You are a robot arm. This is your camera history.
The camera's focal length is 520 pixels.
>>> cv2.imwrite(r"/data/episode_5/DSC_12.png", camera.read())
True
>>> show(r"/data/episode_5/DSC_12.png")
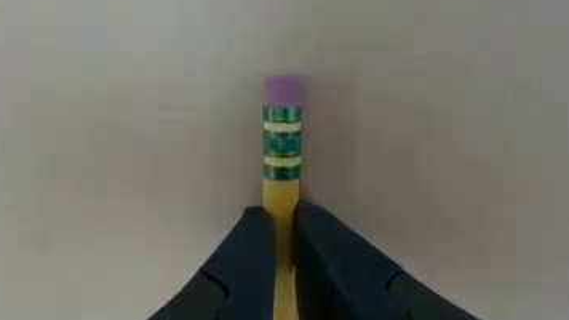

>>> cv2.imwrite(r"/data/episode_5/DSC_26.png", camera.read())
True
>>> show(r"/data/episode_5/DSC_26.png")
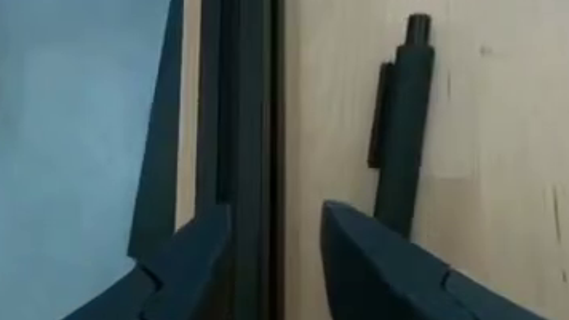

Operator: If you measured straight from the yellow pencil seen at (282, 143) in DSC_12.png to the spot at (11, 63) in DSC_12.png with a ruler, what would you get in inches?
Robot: 1.9 in
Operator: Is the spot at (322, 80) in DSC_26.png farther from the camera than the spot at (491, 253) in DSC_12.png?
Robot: Yes
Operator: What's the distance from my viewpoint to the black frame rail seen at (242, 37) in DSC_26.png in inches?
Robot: 5.9 in
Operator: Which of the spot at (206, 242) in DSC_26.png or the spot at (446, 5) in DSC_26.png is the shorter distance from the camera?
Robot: The spot at (206, 242) in DSC_26.png
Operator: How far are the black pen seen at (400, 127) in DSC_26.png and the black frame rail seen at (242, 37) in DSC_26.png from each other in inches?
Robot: 2.0 in
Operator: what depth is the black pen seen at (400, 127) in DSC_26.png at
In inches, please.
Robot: 5.6 in
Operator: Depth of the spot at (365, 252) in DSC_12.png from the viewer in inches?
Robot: 3.3 in
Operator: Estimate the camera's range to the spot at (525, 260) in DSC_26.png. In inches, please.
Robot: 5.3 in
